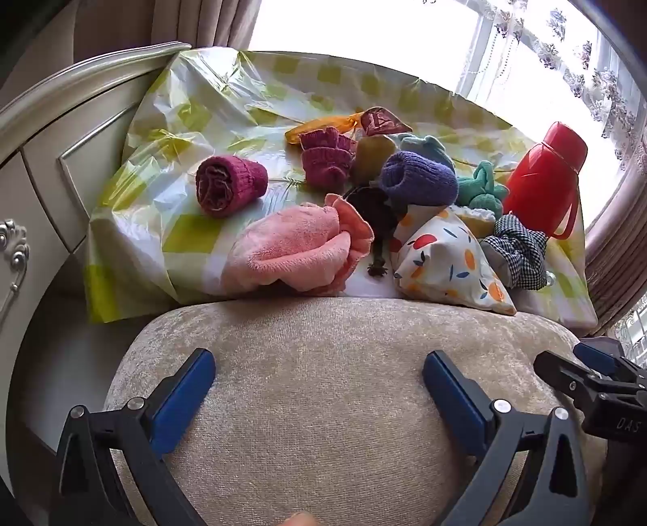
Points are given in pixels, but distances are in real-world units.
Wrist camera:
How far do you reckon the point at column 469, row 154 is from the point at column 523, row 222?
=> 0.277 meters
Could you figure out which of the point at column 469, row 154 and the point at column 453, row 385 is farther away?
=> the point at column 469, row 154
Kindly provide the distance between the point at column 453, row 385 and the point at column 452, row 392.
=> 0.003 meters
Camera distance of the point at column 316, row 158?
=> 0.269 meters
